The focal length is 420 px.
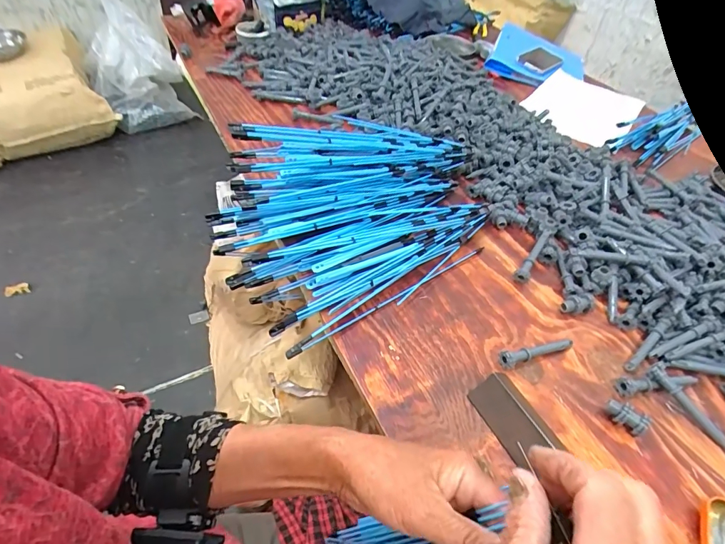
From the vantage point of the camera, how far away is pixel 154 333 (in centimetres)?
150.2

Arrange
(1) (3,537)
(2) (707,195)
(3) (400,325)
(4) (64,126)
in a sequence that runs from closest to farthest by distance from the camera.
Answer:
1. (1) (3,537)
2. (3) (400,325)
3. (2) (707,195)
4. (4) (64,126)

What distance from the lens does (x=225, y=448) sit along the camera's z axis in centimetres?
32.5

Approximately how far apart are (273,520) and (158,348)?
1.139 meters

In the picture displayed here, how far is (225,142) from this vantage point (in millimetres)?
844

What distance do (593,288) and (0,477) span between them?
59.1cm

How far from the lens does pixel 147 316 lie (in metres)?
1.522

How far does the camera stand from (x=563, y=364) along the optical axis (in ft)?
1.569

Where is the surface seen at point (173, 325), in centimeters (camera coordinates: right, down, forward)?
(-67.0, 18.9, 148.3)

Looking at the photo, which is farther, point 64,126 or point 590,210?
point 64,126

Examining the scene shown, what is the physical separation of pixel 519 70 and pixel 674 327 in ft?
2.706

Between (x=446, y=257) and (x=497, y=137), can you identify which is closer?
(x=446, y=257)

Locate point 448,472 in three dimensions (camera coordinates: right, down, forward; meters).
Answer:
(0.057, 0.133, 0.278)

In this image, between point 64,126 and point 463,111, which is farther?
point 64,126

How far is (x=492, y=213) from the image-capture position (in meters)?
0.624

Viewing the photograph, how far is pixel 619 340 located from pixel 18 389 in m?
0.582

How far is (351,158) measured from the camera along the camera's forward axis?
585 millimetres

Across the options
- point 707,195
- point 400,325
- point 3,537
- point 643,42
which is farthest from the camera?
point 643,42

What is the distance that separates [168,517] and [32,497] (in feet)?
0.501

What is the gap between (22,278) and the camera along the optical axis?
1.556m

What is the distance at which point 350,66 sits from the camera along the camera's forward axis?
0.942m

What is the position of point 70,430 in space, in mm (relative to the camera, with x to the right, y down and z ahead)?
(-186, 101, 266)

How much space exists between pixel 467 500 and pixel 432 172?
0.472 metres
